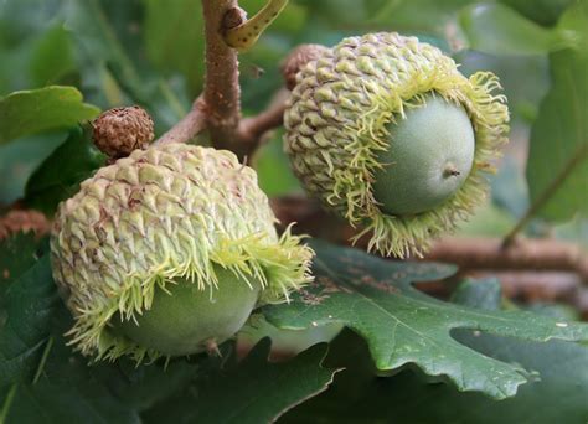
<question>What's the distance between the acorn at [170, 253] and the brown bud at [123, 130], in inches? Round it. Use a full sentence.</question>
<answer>Going straight from the acorn at [170, 253] to the brown bud at [123, 130] covers 1 inch.</answer>
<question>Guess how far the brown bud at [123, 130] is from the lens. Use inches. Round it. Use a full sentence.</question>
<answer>The distance from the camera to the brown bud at [123, 130] is 9 inches.</answer>
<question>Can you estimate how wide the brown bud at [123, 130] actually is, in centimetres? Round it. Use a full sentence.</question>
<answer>The real-world width of the brown bud at [123, 130] is close to 1 centimetre.</answer>
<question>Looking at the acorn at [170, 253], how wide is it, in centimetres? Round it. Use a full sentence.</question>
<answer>The true width of the acorn at [170, 253] is 4 centimetres.</answer>
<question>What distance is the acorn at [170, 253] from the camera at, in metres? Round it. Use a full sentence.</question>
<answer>The range from the camera to the acorn at [170, 253] is 0.22 metres.</answer>
